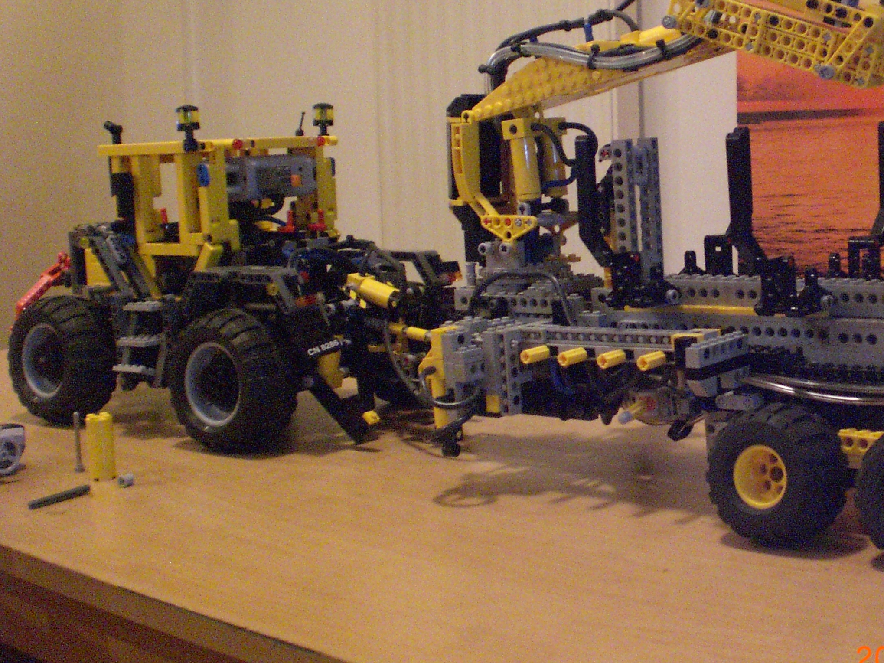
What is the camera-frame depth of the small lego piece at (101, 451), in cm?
85.4
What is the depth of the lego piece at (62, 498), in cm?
80.4
